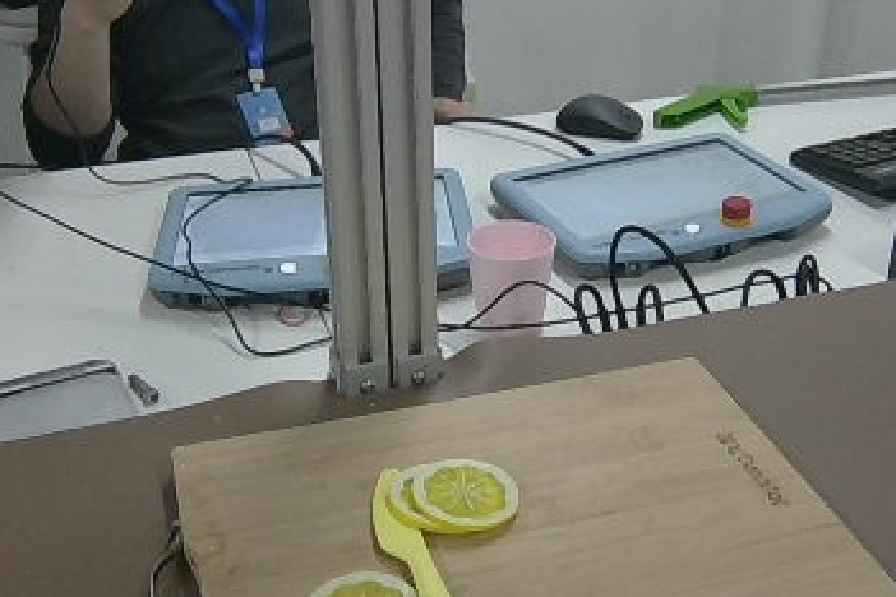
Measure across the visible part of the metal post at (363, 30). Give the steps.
Physical size ≈ 6.2 cm
Endpoints: (314, 32), (429, 29)
Apparent size = √((429 − 314)² + (32 − 29)²) = 115 px
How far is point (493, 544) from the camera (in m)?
0.601
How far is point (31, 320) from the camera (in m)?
1.034
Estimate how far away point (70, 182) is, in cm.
130.4
